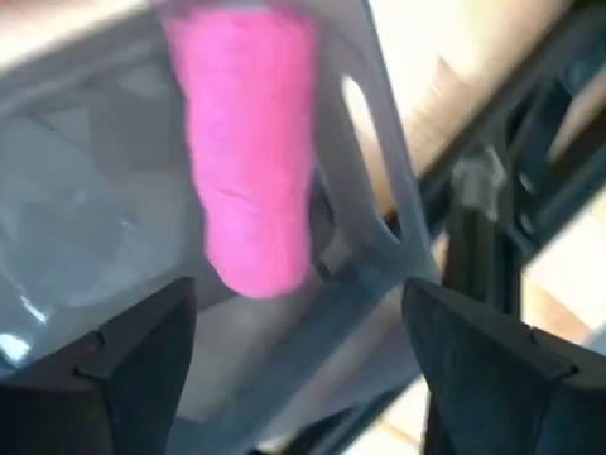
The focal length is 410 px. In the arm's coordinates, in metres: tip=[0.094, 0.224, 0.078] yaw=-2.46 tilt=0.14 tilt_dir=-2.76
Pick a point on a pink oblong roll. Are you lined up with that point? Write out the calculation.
Pink oblong roll: pixel (245, 152)
Going straight down, the gripper lands at: (281, 231)
Gap right in the picture ≈ -0.013 m
Gap up in the picture ≈ 0.030 m
Picture right, in the arm's axes = (cos(yaw), sin(yaw)) = (cos(-2.46), sin(-2.46)) = (-0.777, -0.630)
Picture up, in the arm's axes = (-sin(yaw), cos(yaw)) = (0.630, -0.777)
Move = gap right × picture right + gap up × picture up = -0.013 × (-0.777, -0.630) + 0.030 × (0.630, -0.777) = (0.029, -0.015) m
Goal = tip + move = (0.094, 0.224) + (0.029, -0.015) = (0.123, 0.209) m
Length of the move = √(0.029² + (-0.015)²) = 0.033 m
Lined up (within 0.02 m)? 0.033 ≥ 0.02, so no
